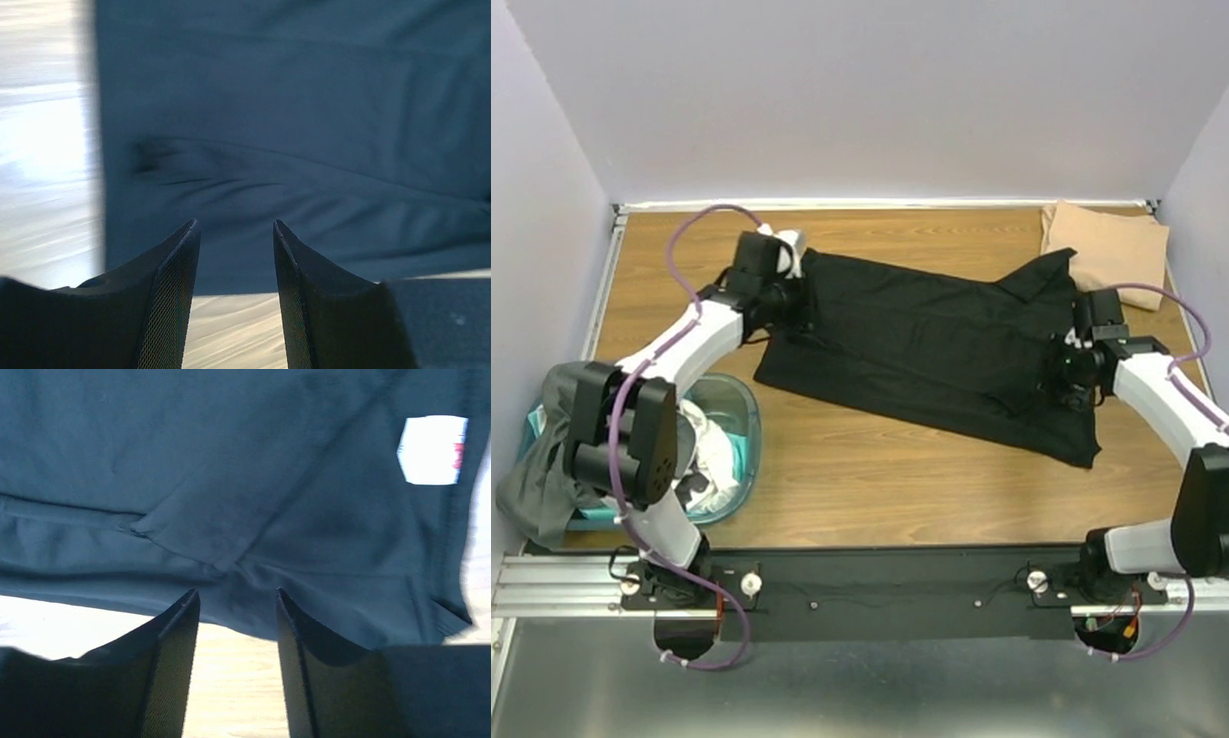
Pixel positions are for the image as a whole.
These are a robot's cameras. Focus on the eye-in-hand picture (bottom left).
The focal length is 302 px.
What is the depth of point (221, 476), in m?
0.179
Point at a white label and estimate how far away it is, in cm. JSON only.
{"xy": [431, 450], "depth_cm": 14.4}
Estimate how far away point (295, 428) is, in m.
0.156
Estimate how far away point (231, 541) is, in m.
0.198
